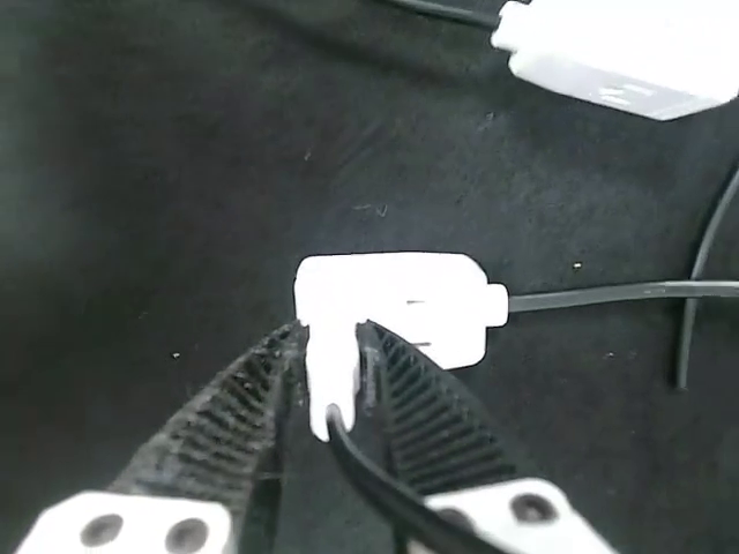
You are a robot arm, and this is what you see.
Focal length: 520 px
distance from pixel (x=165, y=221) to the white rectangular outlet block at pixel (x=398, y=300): 7.3 cm
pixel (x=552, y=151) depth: 14.9 cm
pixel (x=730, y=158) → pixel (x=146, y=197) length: 16.7 cm
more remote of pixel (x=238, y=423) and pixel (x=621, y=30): Pixel (x=621, y=30)
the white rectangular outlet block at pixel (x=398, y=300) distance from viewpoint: 13.6 cm
